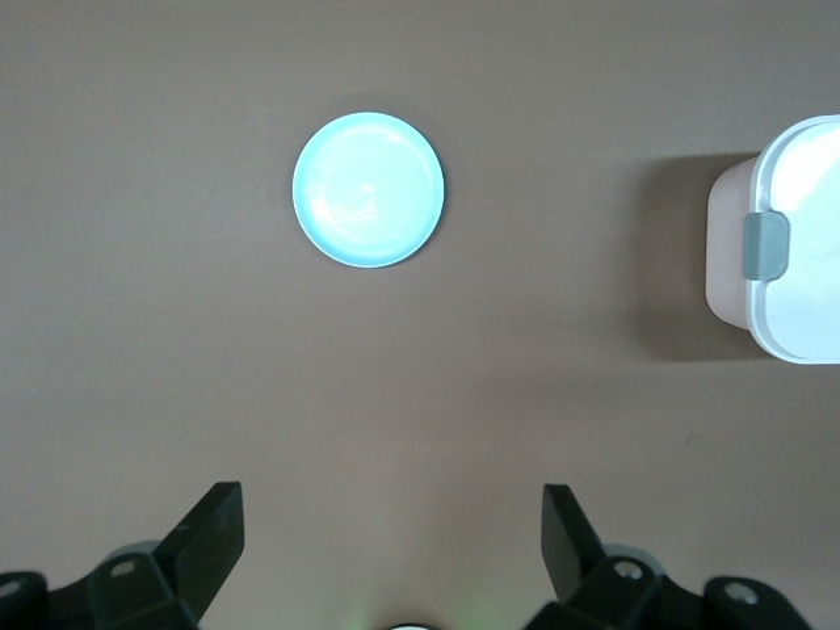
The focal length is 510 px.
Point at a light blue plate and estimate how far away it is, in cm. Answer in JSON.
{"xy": [369, 176], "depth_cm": 62.7}
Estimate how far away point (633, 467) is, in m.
0.680
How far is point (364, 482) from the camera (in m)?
0.690
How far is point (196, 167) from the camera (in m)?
0.636
